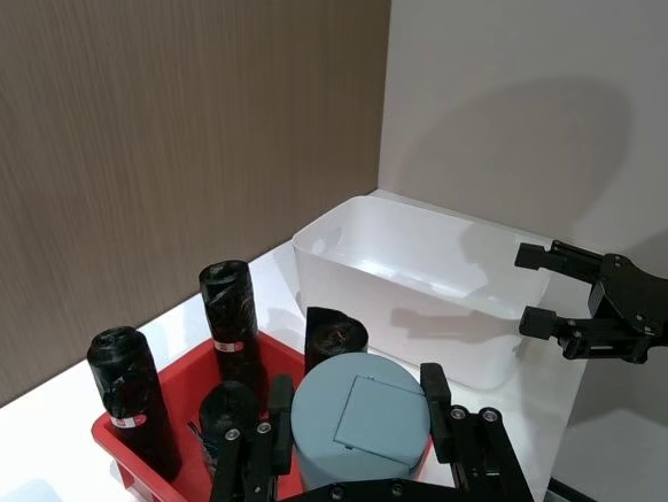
Find the distance between the surface at 228,368 and the camera. Roughly is fine. 446 mm
Seen from the camera, which is farther off, the surface at 86,97 or the surface at 480,252? the surface at 480,252
how far between the surface at 480,252 and the surface at 86,97
Roughly is fine. 515 mm
Please report the distance between the lens and the surface at 569,110. Roughly is fine. 721 mm
